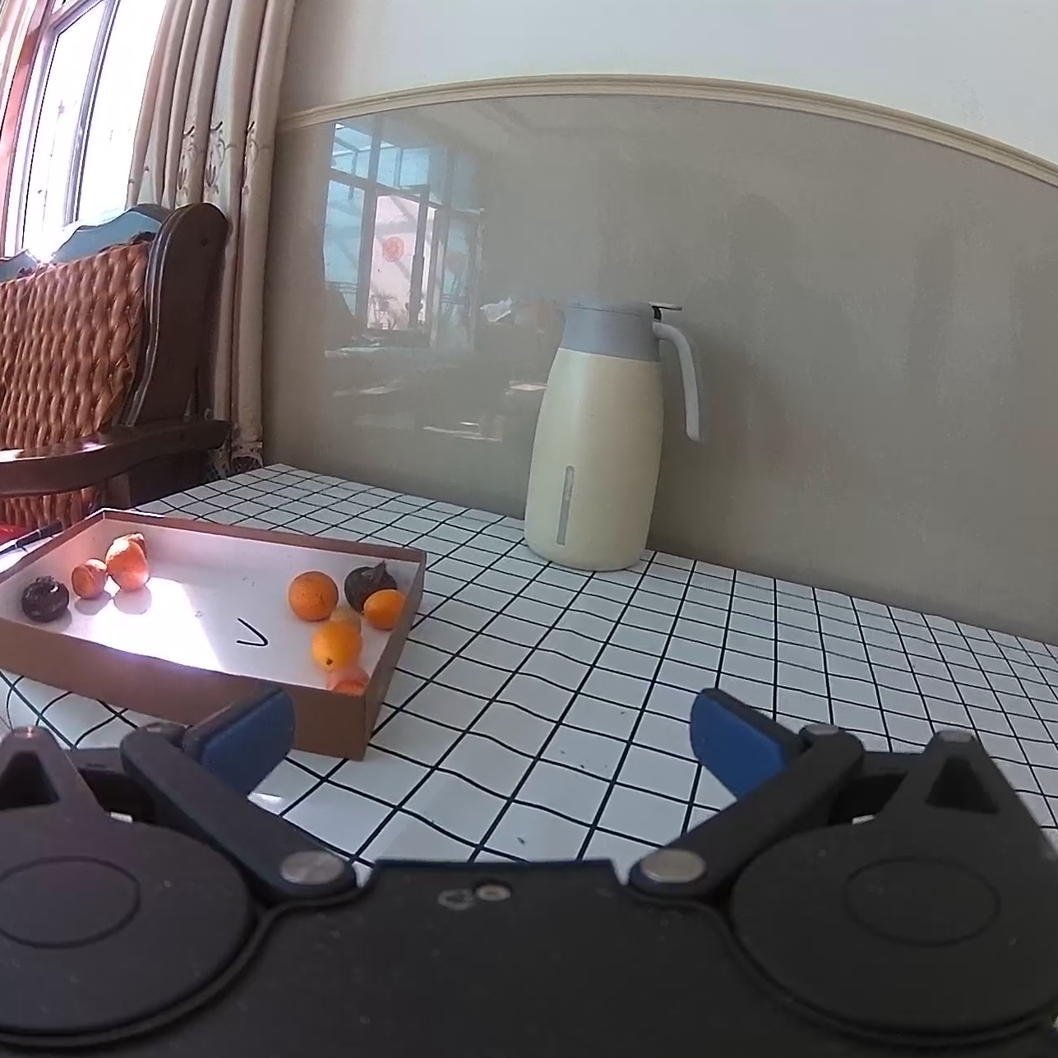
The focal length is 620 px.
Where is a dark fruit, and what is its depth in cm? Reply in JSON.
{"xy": [366, 580], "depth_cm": 47.9}
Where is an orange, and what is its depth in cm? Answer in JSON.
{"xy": [311, 596], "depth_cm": 45.0}
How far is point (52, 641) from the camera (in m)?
0.315
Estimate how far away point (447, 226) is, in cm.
70.5
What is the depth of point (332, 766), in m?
0.318
